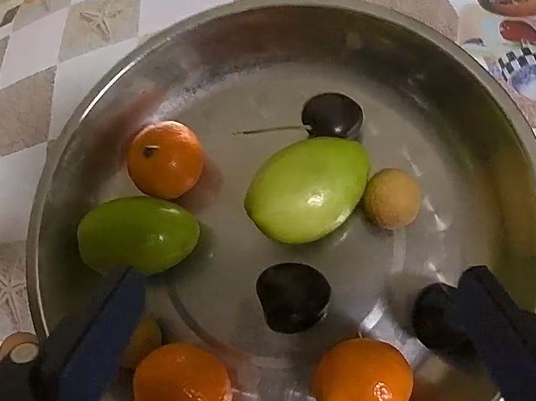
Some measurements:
Which direction, left or right, in the image should the dark plum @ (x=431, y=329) be carried to place it onto the small dark fruit @ (x=294, y=294)?
[A] left
[B] right
A
If you rotated the image a half turn, which side of the green mango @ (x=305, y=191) would the dark plum be on, right or left?
[A] left
[B] right
A
In top-left-origin pixel coordinates, would checking whether the y of the green mango is below the y of the dark plum numerically return true?
[A] no
[B] yes
B
If y increases upward from the bottom of the image, is the y of the green mango minus the y of the dark plum positive or negative?
[A] positive
[B] negative
A
